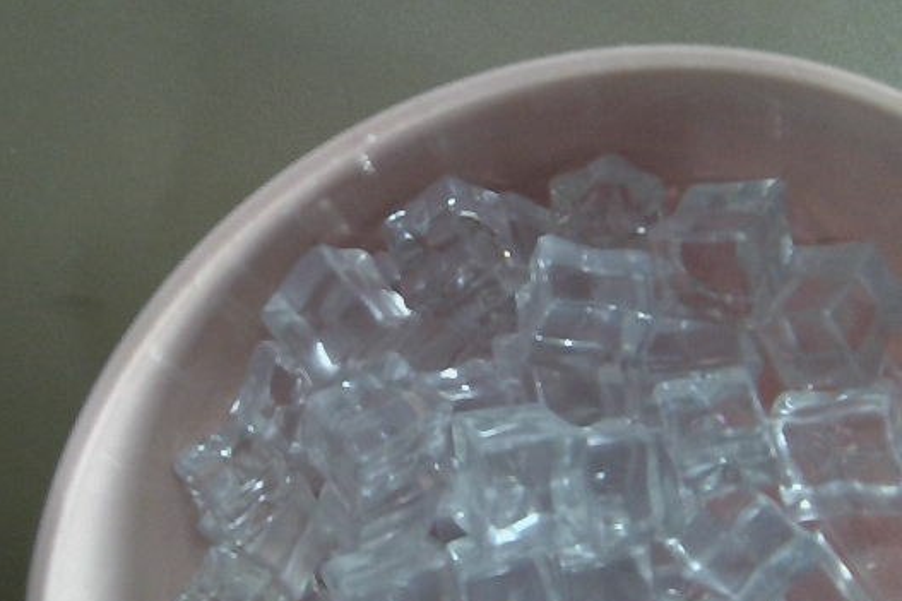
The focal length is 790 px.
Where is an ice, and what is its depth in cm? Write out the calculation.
Position in the image: (724, 242)
Edges: (658, 253), (792, 245)
Span in pixels = √((792 - 658)² + (253 - 245)²) = 134 px
Real span ≈ 2.7 cm
Distance = focal length · real span / span in pixels = 790 · 2.7 / 134 = 15.9 cm
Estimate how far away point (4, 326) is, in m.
0.216
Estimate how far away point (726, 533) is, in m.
0.166
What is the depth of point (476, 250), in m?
0.168
